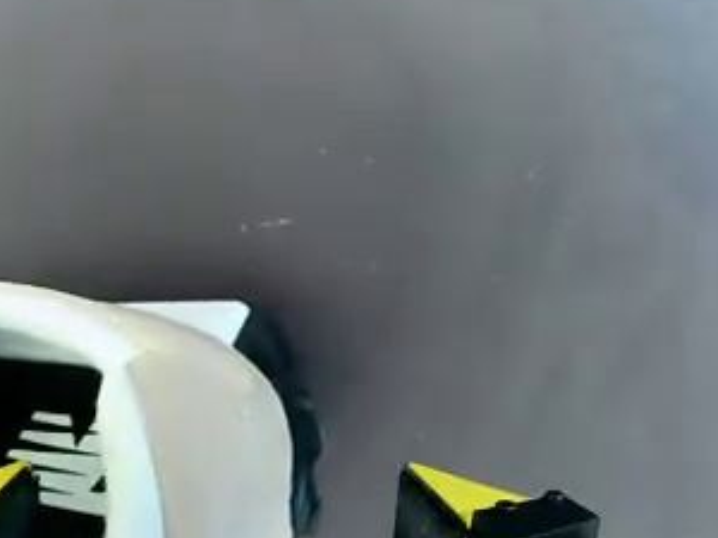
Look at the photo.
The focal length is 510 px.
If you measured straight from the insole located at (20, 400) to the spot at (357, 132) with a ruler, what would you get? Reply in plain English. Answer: Measured point to point, the insole located at (20, 400) and the spot at (357, 132) are 15.8 cm apart.
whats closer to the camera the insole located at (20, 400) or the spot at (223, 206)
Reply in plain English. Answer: Of the spot at (223, 206) and the insole located at (20, 400), the one nearer the lens is the insole located at (20, 400).
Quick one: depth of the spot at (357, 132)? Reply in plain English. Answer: The spot at (357, 132) lies at roughly 20.1 cm from the camera.
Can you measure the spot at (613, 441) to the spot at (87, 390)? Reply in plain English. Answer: Straight-line distance, the spot at (613, 441) to the spot at (87, 390): 21.8 cm.
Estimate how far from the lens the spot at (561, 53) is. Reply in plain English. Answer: The range from the camera to the spot at (561, 53) is 23.8 cm.
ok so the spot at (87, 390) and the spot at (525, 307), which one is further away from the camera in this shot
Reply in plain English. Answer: Seen from the camera, of the spot at (87, 390) and the spot at (525, 307) the further one is the spot at (525, 307).
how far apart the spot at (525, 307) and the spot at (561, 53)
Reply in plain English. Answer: Straight-line distance, the spot at (525, 307) to the spot at (561, 53): 13.7 cm.
